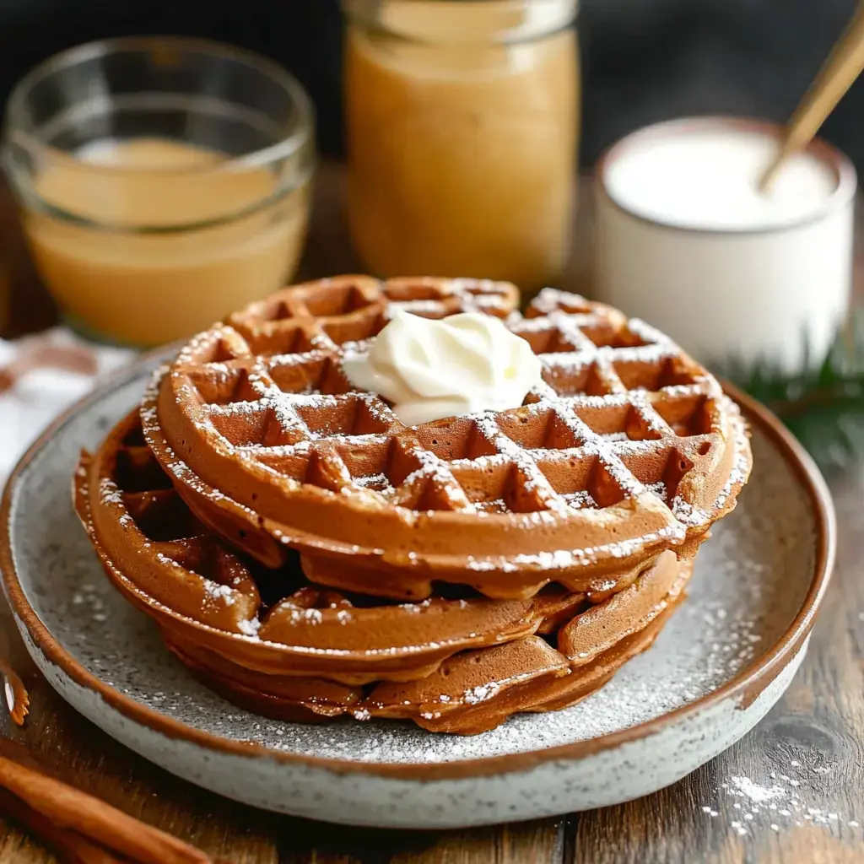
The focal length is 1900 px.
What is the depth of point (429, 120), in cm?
66.9
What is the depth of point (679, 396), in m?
0.524
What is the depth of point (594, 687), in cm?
50.3
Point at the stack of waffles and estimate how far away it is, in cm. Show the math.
Position in the image: (418, 510)
Edge pixels: (85, 526), (739, 489)
Size in pixels = sqrt((739 - 85)^2 + (526 - 489)^2) = 655 px
Actual size: about 16.8 cm
Depth = focal length * actual size / size in pixels = 1900 * 16.8 / 655 = 48.7 cm
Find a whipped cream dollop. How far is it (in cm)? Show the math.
Position in the image: (445, 367)
Edge pixels: (342, 367), (539, 365)
Size in pixels = sqrt((539 - 342)^2 + (367 - 365)^2) = 197 px
Actual size: about 5.2 cm
Depth = focal length * actual size / size in pixels = 1900 * 5.2 / 197 = 50.2 cm
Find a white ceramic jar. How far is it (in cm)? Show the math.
Position in the image: (726, 242)
Edge pixels: (602, 164), (845, 315)
Size in pixels = sqrt((845 - 602)^2 + (315 - 164)^2) = 286 px
Actual size: about 9.9 cm
Depth = focal length * actual size / size in pixels = 1900 * 9.9 / 286 = 65.8 cm
